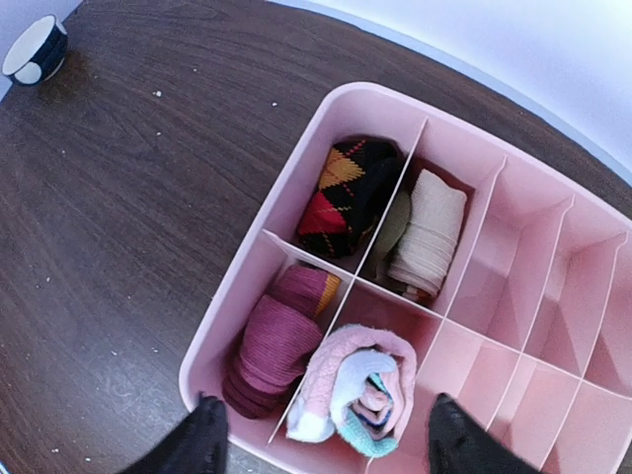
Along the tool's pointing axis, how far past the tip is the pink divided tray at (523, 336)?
roughly 8.2 cm

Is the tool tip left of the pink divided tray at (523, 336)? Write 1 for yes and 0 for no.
1

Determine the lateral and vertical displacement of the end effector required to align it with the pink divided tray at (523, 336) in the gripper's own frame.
right by 13.2 cm, down by 4.9 cm

